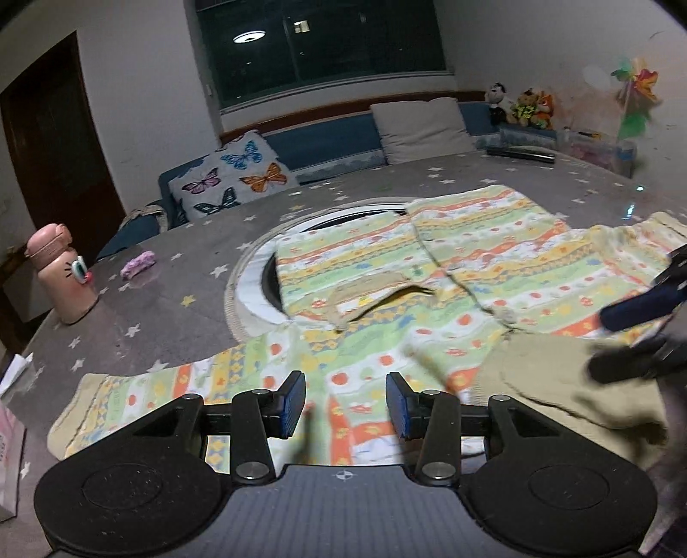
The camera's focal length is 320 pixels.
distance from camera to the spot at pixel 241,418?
approx. 8.6 cm
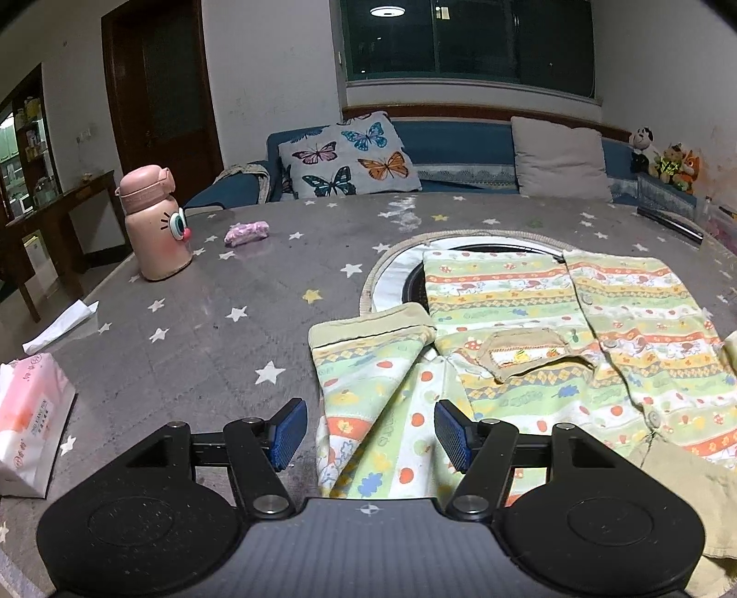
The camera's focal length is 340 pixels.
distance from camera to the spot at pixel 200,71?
approx. 150.3 cm
